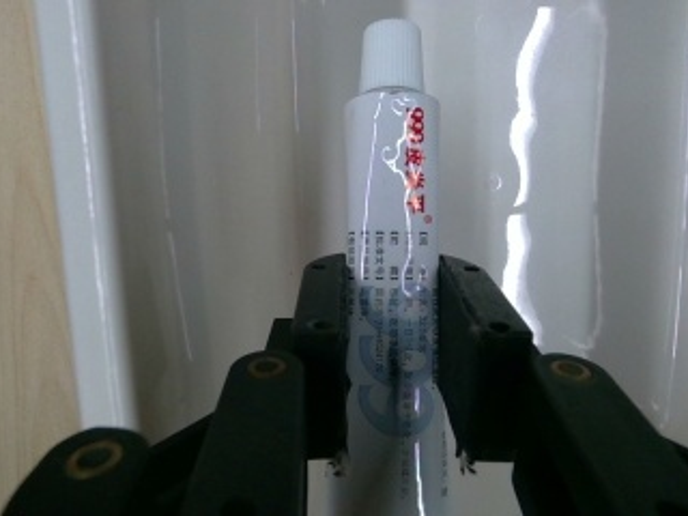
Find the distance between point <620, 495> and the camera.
48 millimetres
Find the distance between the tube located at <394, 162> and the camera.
97 millimetres
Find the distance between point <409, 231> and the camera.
97 millimetres
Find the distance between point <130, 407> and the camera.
199 millimetres
